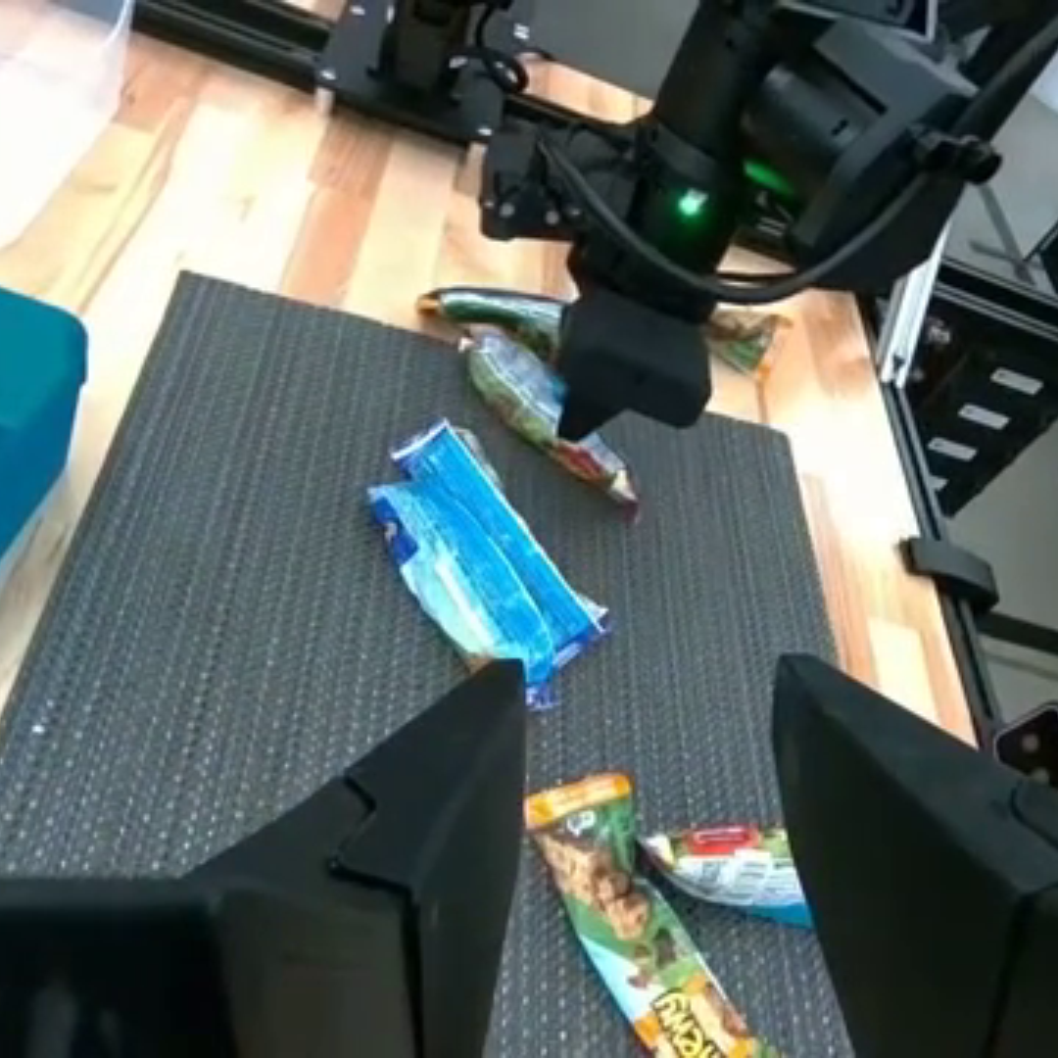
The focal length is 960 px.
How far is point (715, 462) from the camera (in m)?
0.554
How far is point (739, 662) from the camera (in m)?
0.465
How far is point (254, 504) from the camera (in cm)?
42.2
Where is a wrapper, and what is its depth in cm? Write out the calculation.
Position in the image: (580, 818)
Endpoints: (592, 957), (674, 912)
Span in pixels = sqrt((674 - 592)**2 + (957 - 912)**2) = 94 px
Real span ~ 3.6 cm
Depth = focal length * real span / span in pixels = 960 * 3.6 / 94 = 36.8 cm
